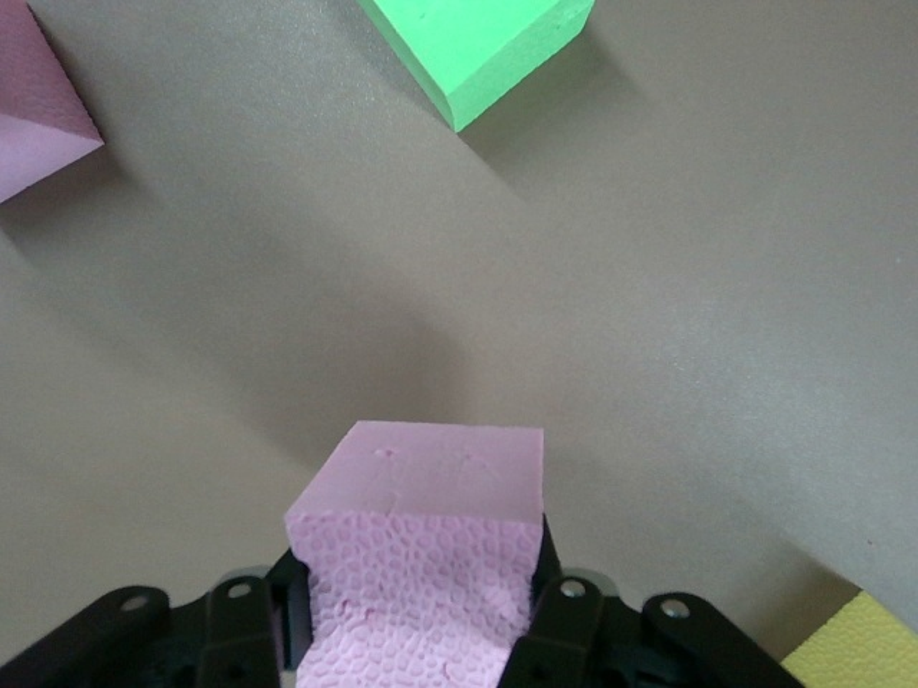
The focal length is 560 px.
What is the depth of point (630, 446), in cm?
23.7
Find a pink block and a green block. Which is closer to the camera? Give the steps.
Pink block: pixel (416, 526), depth ≈ 12.3 cm
Green block: pixel (466, 50), depth ≈ 15.7 cm
Compare the depths: 12.3 < 15.7
Closer: pink block
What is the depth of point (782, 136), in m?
0.211
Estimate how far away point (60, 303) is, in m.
0.239
